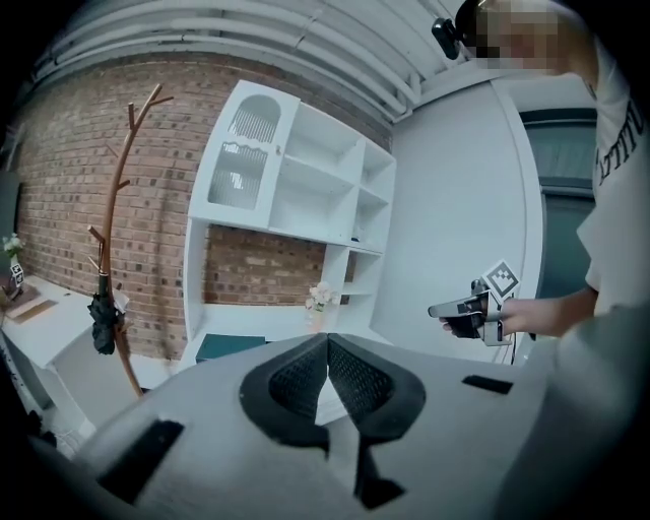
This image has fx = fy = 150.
range to point <352, 345> - 9 cm
camera-to-point <256, 209> distance - 53 cm
point <405, 242> depth estimate - 115 cm
point <259, 237> depth from viewpoint - 85 cm
point <315, 151> depth (from camera) - 85 cm
